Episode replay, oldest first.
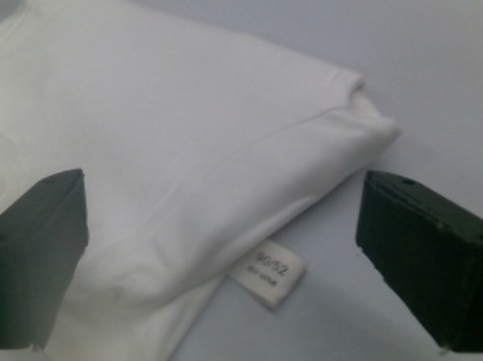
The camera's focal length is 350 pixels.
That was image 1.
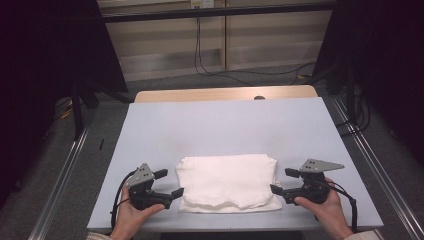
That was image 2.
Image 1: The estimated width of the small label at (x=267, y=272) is 2.1 cm.
